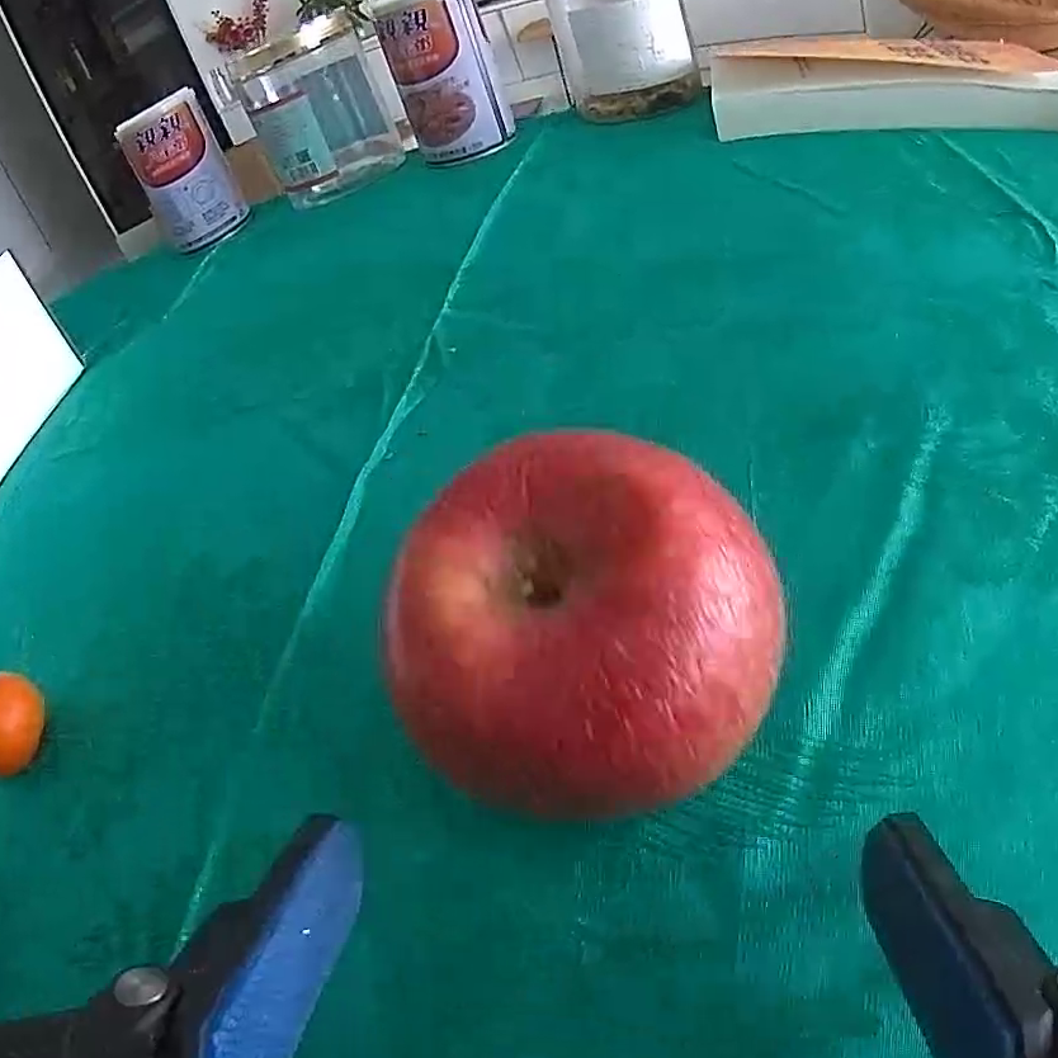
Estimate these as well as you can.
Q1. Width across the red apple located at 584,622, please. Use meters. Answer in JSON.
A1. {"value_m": 0.064}

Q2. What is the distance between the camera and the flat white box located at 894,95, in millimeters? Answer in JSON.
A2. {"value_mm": 314}

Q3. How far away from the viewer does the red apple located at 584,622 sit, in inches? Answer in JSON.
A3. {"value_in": 4.5}

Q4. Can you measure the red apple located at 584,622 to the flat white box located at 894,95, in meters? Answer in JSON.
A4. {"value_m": 0.368}

